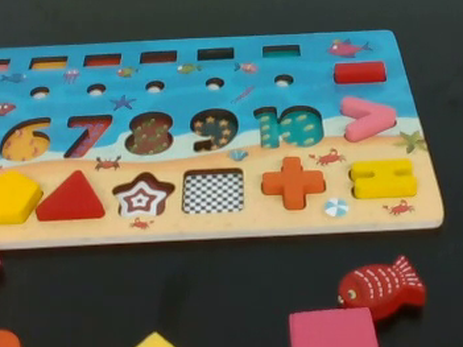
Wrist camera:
Edge to edge, how wide is the red fish at (381, 288)?
approximately 2.6 cm
If you measured the red fish at (381, 288) with a tape, what would you get along its longest side?
approximately 4.1 cm
So how far away from us is the red fish at (381, 288) in this picture?
approximately 38.9 cm
